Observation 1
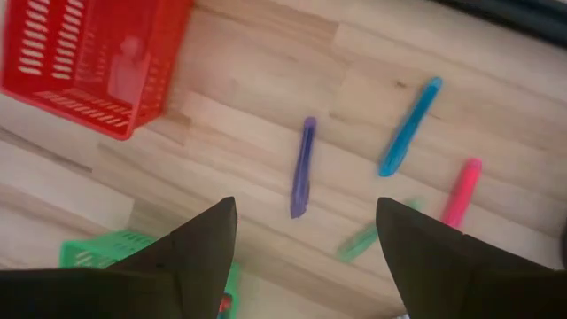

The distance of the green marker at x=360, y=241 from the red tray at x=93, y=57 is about 11 inches.
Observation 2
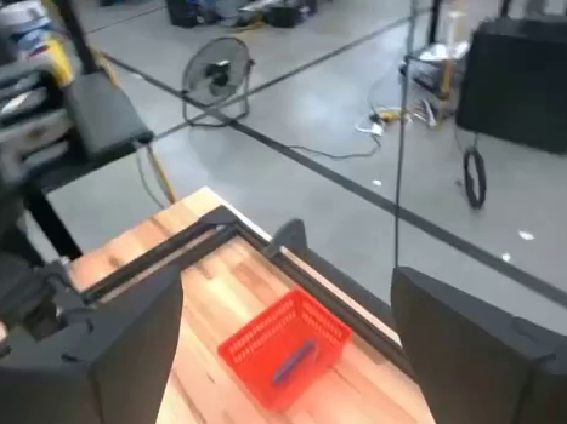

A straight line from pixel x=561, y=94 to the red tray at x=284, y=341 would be 83 inches long.
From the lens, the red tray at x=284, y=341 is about 23 inches away.
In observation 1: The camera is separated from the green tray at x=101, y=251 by 9 inches.
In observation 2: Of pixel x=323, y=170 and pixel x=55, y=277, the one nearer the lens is pixel x=55, y=277.
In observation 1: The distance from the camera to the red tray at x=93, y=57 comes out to 10 inches.
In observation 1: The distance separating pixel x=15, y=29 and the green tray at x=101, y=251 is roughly 7 inches.
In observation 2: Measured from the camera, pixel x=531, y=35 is 78 inches away.
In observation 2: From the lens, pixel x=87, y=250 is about 77 inches away.
